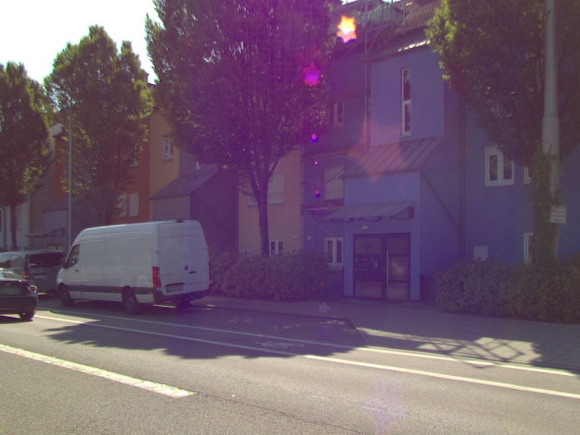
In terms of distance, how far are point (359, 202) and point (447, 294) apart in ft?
12.9

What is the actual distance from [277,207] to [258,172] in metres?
3.69

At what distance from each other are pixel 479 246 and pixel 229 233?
38.2ft

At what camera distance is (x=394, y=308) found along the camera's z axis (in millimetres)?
16552

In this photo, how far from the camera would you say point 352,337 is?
12.1 m

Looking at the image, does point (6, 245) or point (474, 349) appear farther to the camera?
point (6, 245)

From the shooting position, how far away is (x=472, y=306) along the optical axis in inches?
557

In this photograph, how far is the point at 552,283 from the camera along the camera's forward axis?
12.8m

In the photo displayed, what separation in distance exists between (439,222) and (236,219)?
37.1ft

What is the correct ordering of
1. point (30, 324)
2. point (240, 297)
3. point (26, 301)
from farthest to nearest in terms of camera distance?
point (240, 297), point (30, 324), point (26, 301)

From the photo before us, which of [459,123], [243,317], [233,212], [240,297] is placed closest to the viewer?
[243,317]

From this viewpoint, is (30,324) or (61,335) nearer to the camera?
(61,335)

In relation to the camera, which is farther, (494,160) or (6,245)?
(6,245)

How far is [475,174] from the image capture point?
18.5 meters

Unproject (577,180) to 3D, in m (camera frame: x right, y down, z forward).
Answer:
(8.19, -1.03, 16.21)

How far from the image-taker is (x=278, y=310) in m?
16.5

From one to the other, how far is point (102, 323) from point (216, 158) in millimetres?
8139

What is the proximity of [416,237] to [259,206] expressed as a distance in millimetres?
6882

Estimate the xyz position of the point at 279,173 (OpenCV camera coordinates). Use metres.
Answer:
(-0.41, -1.80, 24.62)

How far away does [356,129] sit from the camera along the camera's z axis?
2194cm

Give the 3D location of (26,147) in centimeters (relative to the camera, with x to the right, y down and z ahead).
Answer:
(-1493, -384, 3384)

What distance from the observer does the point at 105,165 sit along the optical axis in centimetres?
2795

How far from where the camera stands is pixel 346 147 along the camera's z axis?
22230 millimetres
